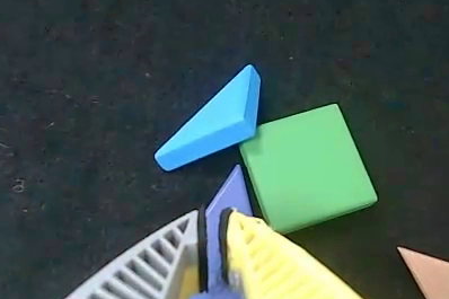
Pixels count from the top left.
Which side edge of the frame is the green square closest to: left or right?
Right
Someone faces the lens and wants the blue triangle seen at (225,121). Starting from the green square, which way should they reach, their left or right?
Right
